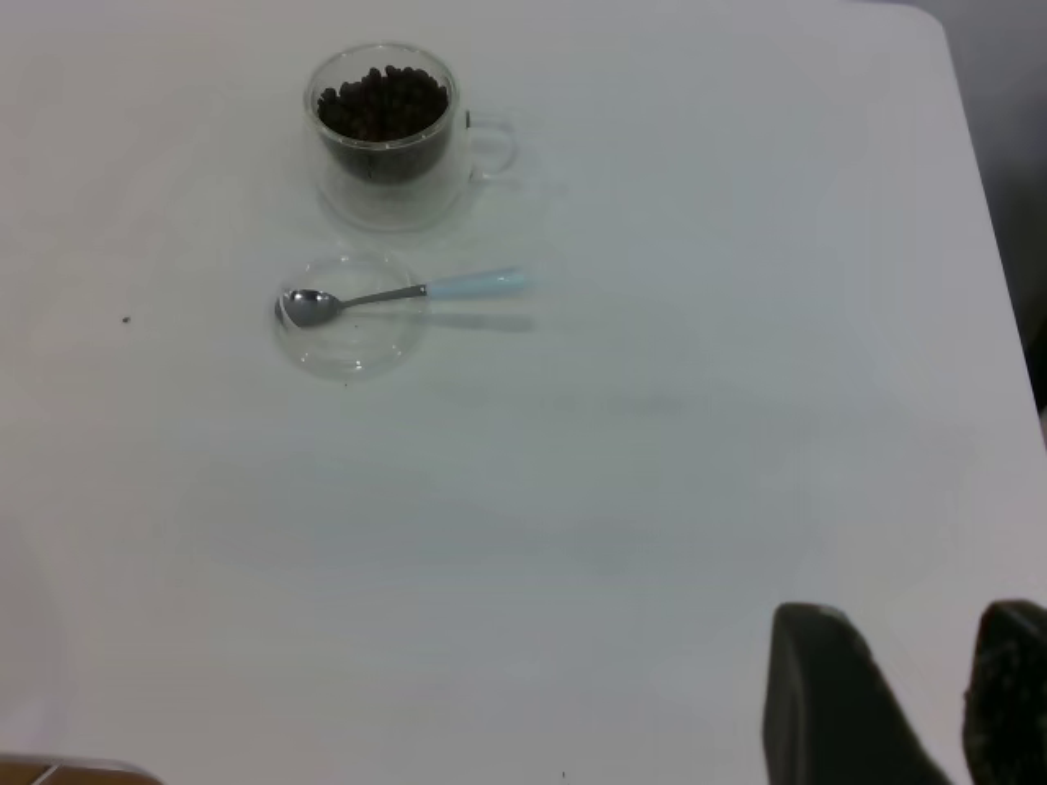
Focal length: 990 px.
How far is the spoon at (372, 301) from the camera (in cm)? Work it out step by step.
Real size ≈ 14.3 cm
Endpoints: (284, 310), (527, 286)
Apparent size = √((527 − 284)² + (310 − 286)²) = 244 px
Distance from the camera = focal length × real size / apparent size = 990 × 14.3 / 244 = 58.0 cm
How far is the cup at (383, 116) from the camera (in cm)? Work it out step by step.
Real size ≈ 11.0 cm
Endpoints: (338, 53), (449, 207)
Apparent size = √((449 − 338)² + (207 − 53)²) = 190 px
Distance from the camera = focal length × real size / apparent size = 990 × 11.0 / 190 = 57.3 cm
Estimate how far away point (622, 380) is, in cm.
56.1
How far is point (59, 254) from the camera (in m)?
0.602
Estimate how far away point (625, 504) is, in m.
0.521
